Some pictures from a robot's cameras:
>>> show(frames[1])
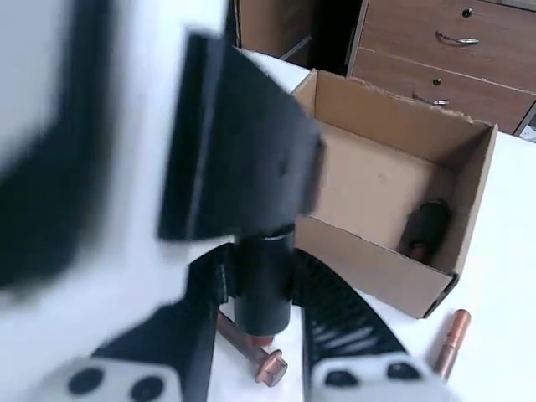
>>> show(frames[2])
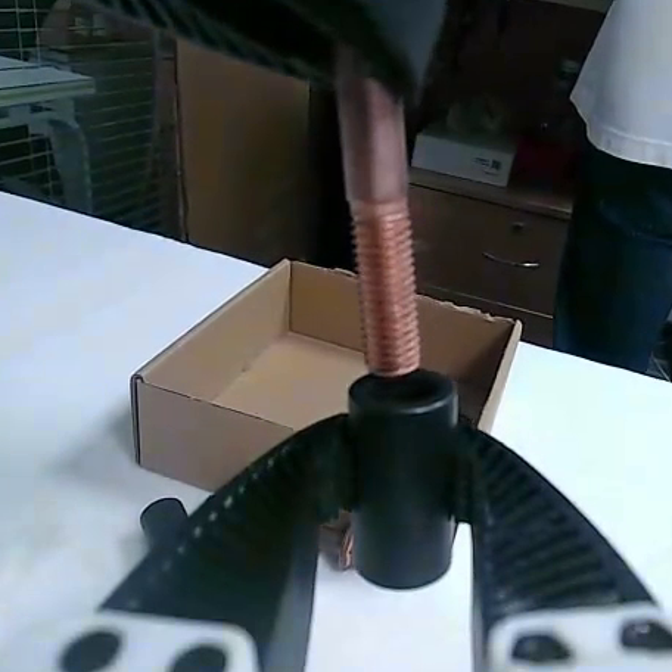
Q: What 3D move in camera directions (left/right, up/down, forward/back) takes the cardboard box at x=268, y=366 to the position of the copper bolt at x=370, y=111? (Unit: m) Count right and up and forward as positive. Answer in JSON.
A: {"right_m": 0.085, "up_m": 0.054, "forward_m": -0.294}
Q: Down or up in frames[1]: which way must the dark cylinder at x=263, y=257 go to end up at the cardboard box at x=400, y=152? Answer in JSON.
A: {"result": "up"}
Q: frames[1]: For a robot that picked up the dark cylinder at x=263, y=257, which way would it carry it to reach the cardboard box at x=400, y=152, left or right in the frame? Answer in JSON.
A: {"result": "right"}
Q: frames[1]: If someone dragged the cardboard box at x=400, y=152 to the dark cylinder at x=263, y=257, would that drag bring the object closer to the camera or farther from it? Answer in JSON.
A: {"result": "closer"}
